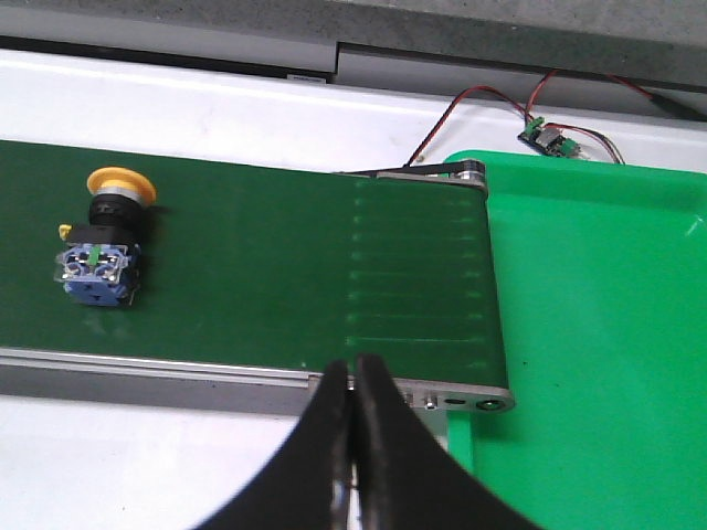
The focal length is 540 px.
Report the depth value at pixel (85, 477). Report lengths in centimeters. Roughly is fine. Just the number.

31

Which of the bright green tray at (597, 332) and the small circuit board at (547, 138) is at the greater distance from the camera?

small circuit board

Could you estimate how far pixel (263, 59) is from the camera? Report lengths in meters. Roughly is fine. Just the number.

0.52

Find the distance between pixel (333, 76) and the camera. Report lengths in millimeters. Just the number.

538

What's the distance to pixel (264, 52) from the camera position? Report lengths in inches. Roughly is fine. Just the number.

20

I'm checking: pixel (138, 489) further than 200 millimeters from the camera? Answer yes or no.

Yes

